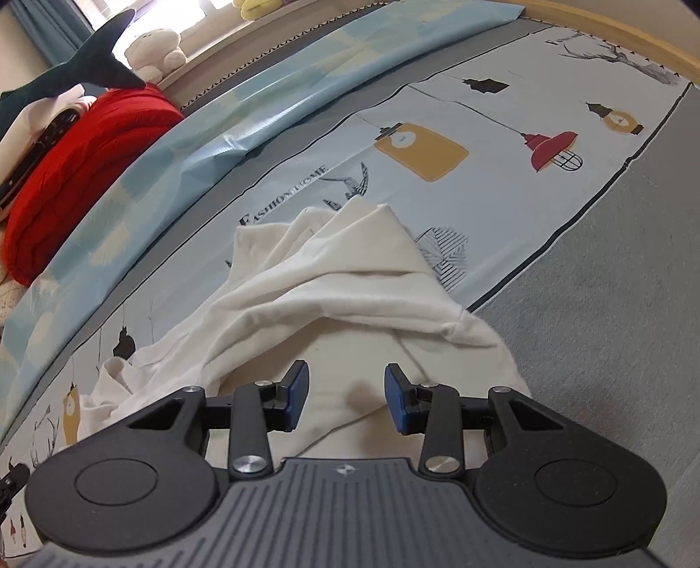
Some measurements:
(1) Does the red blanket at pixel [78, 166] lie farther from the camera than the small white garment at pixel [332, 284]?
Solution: yep
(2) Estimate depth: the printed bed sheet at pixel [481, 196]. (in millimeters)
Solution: 265 mm
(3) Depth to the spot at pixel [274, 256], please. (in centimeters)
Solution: 29.4 cm
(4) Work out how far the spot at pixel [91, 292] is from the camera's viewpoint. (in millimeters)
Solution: 464 mm
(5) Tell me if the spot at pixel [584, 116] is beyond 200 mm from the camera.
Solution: yep
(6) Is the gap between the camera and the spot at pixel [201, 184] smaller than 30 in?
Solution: yep
